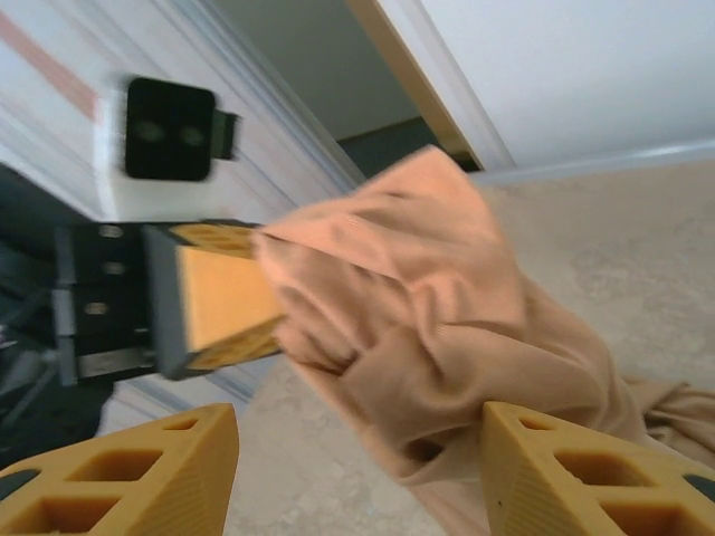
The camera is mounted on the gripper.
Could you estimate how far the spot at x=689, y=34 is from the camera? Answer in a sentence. The depth is 484 mm.
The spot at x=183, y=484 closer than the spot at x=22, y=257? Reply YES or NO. YES
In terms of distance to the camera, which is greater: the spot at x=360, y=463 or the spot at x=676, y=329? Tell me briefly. The spot at x=360, y=463, by depth.
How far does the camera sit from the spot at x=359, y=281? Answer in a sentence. The depth is 121 mm.
